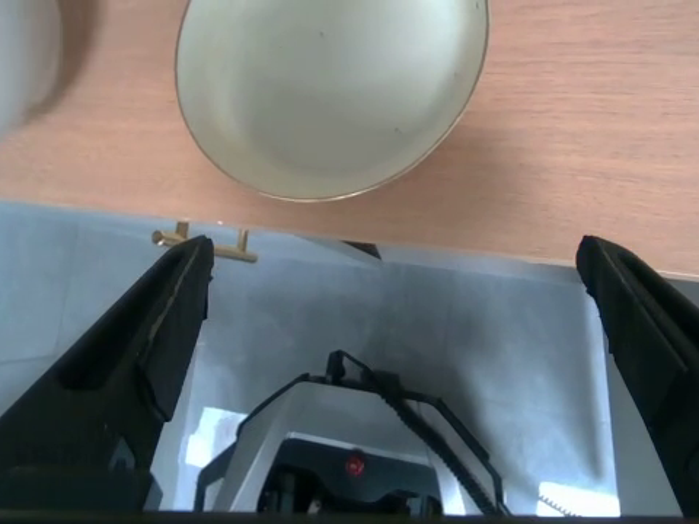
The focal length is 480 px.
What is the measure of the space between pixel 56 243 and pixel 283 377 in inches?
20.95

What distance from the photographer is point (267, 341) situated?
1042 mm

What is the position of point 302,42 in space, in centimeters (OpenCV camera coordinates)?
(-2.4, -11.1, 24.3)

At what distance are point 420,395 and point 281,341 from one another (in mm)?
372

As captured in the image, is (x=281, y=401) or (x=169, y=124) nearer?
(x=169, y=124)

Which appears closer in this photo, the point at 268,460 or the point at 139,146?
the point at 139,146

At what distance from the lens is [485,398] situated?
918mm

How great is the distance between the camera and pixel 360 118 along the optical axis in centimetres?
22.7

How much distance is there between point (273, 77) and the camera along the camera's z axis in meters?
0.243

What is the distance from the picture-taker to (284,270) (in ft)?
3.409

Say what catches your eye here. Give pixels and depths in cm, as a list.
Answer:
- small bowl (332, 88): 23.4 cm

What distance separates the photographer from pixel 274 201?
231 millimetres

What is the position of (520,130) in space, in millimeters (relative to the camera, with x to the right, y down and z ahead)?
(75, -58, 208)

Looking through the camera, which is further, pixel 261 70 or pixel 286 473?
pixel 286 473

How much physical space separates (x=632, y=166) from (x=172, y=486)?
46.35 inches

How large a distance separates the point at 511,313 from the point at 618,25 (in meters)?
0.762

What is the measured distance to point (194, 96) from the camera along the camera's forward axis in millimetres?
241

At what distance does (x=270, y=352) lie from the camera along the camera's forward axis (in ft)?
3.409
